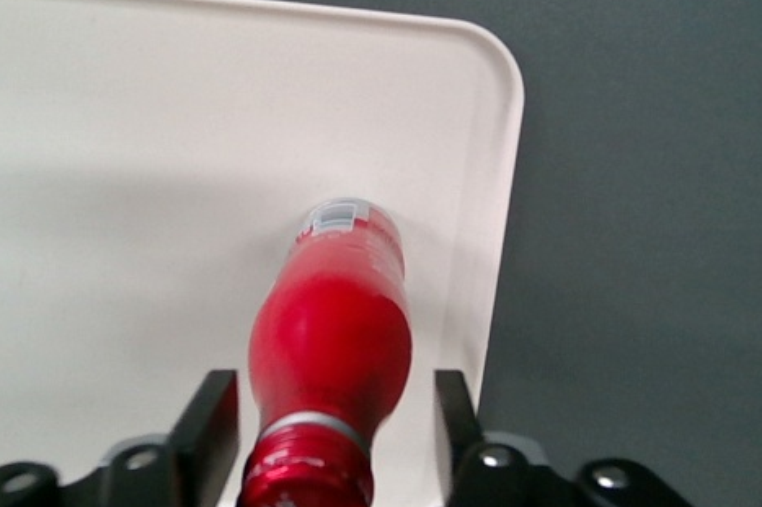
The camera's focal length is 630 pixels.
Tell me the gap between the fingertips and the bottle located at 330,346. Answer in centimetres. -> roughly 1.4 cm
